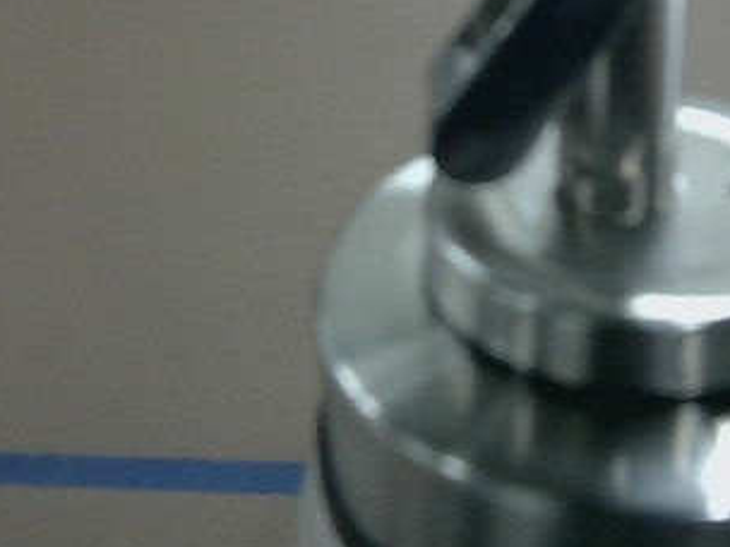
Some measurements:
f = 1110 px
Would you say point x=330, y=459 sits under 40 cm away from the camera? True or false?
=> True
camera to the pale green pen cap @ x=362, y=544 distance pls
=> There isn't a pale green pen cap in this view.
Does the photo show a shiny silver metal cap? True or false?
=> True
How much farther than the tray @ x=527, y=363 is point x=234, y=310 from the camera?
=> This photo doesn't show any tray.
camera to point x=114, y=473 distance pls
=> Around 30.4 cm
